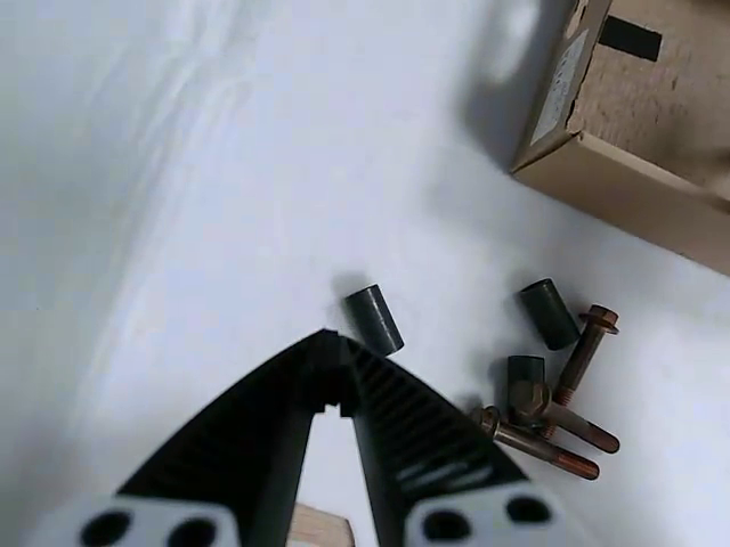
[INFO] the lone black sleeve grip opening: 0.6 inches
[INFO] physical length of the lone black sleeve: 1.3 inches
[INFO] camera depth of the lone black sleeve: 9.6 inches
